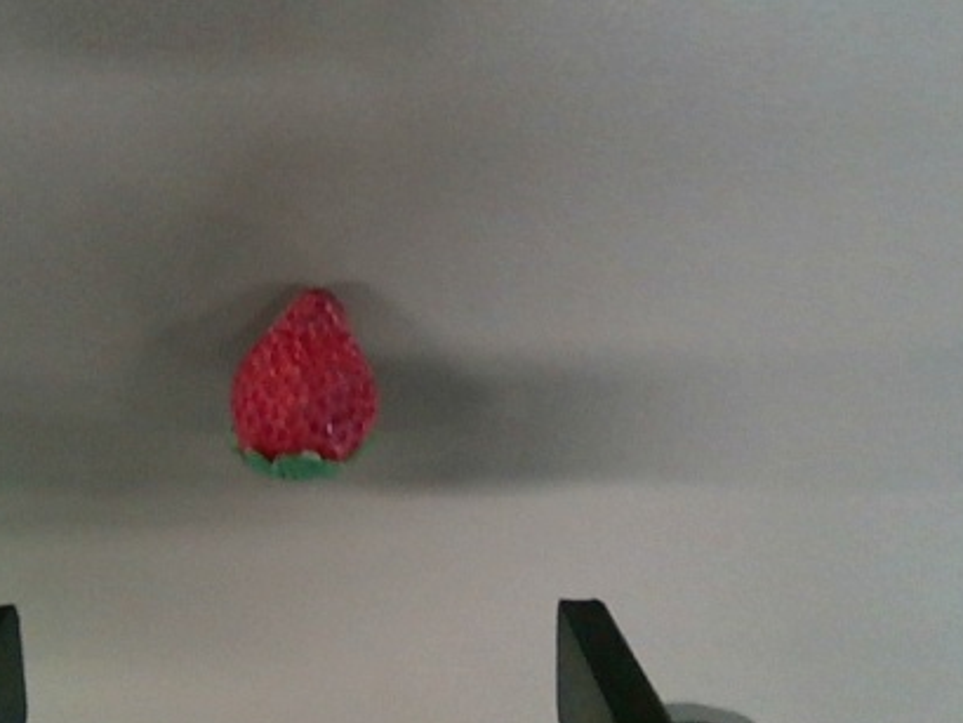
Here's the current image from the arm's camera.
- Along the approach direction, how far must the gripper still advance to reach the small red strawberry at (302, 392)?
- The small red strawberry at (302, 392): 1.2 cm.
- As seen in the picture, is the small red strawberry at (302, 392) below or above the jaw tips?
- In the picture, the small red strawberry at (302, 392) is above the jaw tips.
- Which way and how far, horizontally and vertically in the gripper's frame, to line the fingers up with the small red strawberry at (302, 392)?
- It's 0.2 cm to the right and 4.2 cm up.
